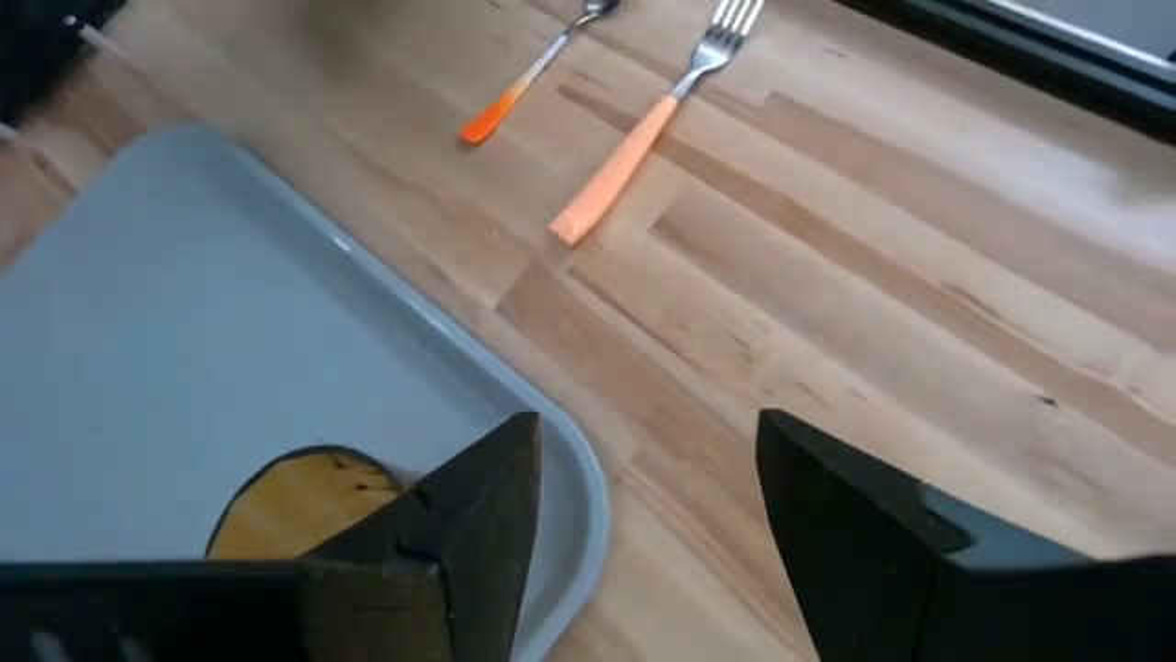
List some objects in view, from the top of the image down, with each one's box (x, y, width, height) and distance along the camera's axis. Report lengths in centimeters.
fork with orange handle: [549, 0, 214, 246], 35.3 cm
spoon with orange handle: [459, 0, 160, 145], 39.0 cm
gray tray: [0, 125, 610, 535], 39.8 cm

